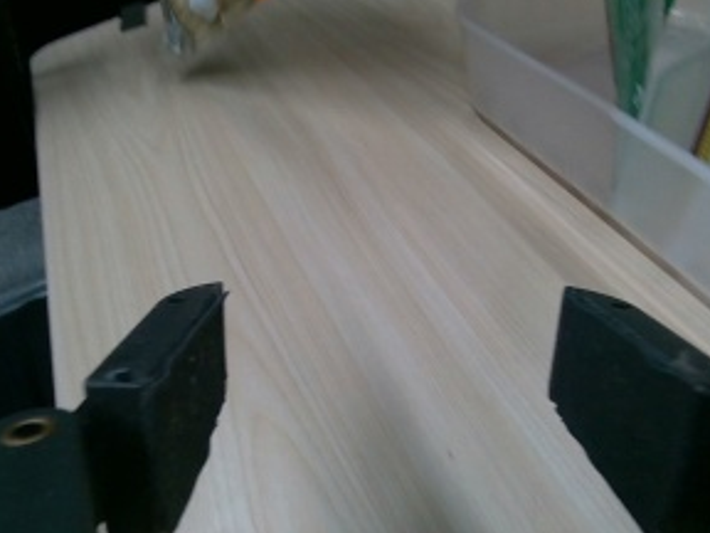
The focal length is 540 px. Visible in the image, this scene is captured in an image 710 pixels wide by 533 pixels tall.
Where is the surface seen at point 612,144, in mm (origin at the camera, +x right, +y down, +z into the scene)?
(82, -39, 175)

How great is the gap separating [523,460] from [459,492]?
2.1cm

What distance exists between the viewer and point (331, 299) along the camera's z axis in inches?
8.08

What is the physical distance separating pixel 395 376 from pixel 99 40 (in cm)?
38.2

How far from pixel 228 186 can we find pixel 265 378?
114mm

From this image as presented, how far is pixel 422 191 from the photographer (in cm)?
23.6

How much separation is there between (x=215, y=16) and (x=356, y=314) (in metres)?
0.191

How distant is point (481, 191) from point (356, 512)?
13.9cm

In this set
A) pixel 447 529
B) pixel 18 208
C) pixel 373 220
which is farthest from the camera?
pixel 18 208

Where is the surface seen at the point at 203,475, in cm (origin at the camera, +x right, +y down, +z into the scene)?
(-4.8, 6.6, 16.7)

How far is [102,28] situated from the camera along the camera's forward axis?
1.419ft

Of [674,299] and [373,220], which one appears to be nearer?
[674,299]

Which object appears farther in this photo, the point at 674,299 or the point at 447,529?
the point at 674,299

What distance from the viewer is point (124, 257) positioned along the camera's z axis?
242mm

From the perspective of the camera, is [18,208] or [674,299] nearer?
[674,299]

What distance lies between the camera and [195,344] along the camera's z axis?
7.9 centimetres

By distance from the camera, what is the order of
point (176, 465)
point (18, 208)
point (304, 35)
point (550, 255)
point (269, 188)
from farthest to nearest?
point (18, 208), point (304, 35), point (269, 188), point (550, 255), point (176, 465)

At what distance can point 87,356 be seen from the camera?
0.207 meters

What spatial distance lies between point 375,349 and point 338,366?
14 millimetres

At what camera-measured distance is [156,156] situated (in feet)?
0.959

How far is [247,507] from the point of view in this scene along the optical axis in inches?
6.23

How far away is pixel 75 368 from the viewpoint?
203mm

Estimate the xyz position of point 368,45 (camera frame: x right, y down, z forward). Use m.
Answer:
(0.008, -0.135, 0.330)
